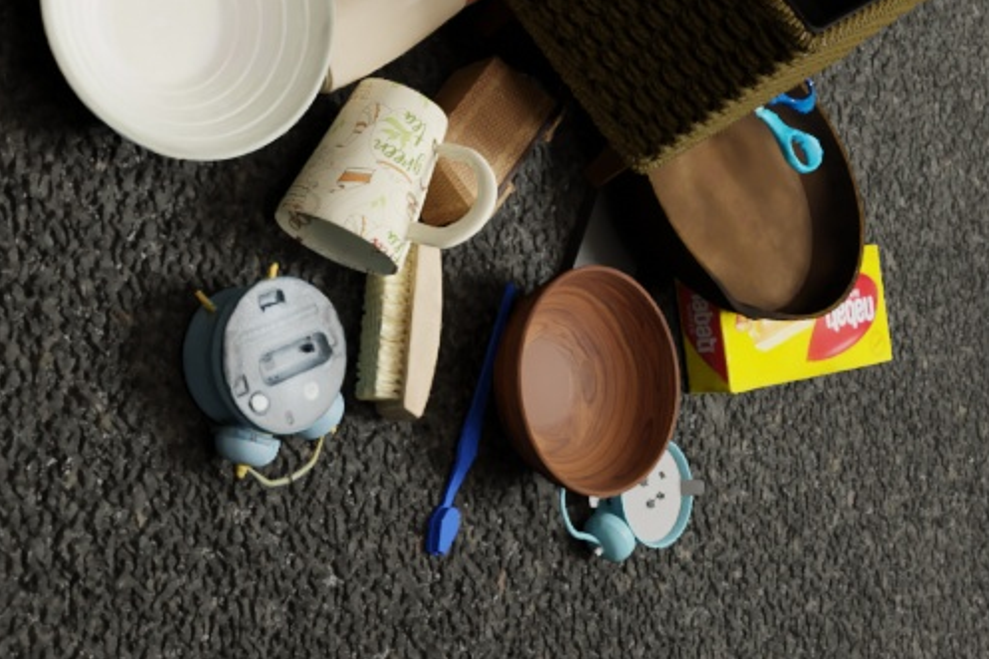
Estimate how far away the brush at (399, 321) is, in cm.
111.7
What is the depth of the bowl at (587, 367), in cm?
119.0
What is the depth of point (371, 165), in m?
1.036
